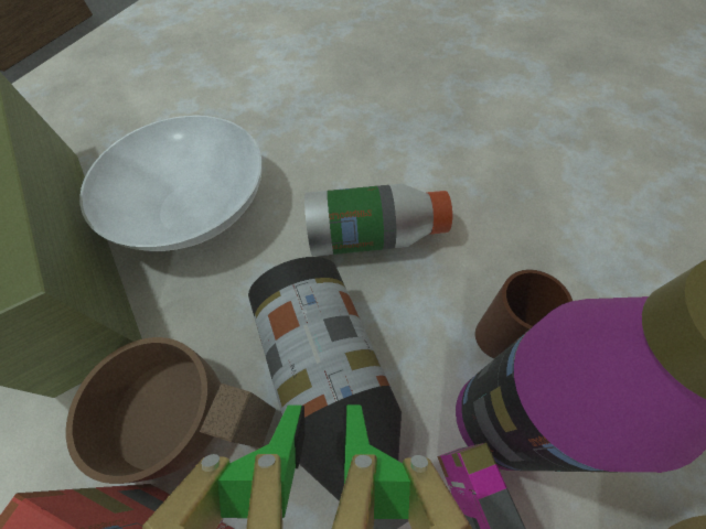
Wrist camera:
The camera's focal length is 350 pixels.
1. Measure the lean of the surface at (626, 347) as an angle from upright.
23°
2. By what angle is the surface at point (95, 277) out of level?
90°
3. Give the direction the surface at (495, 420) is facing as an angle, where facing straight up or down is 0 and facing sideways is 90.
90°
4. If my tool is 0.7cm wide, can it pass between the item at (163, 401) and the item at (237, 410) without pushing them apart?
yes
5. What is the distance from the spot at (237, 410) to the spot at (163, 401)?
8.3cm
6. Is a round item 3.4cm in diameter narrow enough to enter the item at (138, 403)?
yes
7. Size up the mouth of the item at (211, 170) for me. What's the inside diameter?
12.4cm
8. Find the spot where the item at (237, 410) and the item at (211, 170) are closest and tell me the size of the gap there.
10.1cm
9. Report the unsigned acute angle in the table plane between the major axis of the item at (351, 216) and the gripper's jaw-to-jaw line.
6°
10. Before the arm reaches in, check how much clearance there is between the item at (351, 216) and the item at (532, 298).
5.9cm
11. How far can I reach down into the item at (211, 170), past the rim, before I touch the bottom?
3.7cm
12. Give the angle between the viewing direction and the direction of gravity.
30°
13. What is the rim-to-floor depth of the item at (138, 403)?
3.0cm
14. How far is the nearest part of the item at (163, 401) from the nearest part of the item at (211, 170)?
5.8cm
